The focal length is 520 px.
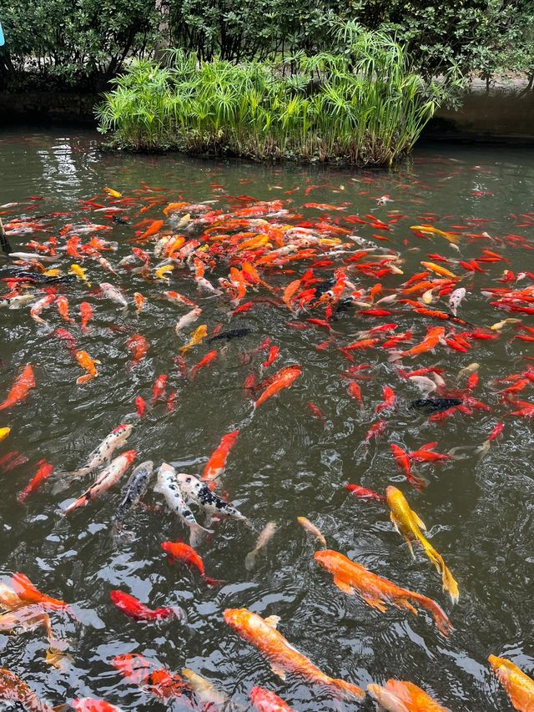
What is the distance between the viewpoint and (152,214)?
7594 mm

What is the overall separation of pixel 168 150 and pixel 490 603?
11084 millimetres

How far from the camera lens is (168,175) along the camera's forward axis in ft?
32.3

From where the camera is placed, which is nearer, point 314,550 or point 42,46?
point 314,550

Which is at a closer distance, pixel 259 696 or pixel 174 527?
pixel 259 696

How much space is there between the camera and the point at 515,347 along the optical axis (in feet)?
14.6

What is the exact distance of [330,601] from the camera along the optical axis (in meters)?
2.51

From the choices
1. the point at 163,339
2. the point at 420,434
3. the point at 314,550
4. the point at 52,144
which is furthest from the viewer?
the point at 52,144

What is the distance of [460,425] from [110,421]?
7.99 ft

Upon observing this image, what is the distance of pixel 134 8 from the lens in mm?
12695

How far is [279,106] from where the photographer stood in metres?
9.93

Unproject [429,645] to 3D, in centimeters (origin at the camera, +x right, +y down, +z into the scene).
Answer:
(73, 130, 232)

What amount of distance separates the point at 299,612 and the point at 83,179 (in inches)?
351

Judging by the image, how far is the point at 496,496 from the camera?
3078 millimetres

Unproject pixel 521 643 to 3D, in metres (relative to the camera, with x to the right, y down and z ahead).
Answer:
(1.14, 1.29, 2.33)

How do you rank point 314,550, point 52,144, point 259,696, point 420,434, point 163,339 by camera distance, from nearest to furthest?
point 259,696, point 314,550, point 420,434, point 163,339, point 52,144

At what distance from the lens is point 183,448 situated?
3.40m

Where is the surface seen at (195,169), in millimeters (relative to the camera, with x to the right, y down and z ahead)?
(-1428, -3740, 10367)

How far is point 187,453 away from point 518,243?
17.8 ft

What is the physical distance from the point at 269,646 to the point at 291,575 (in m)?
0.42

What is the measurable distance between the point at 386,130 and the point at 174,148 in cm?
457

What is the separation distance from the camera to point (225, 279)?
549cm

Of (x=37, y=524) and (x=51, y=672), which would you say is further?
(x=37, y=524)
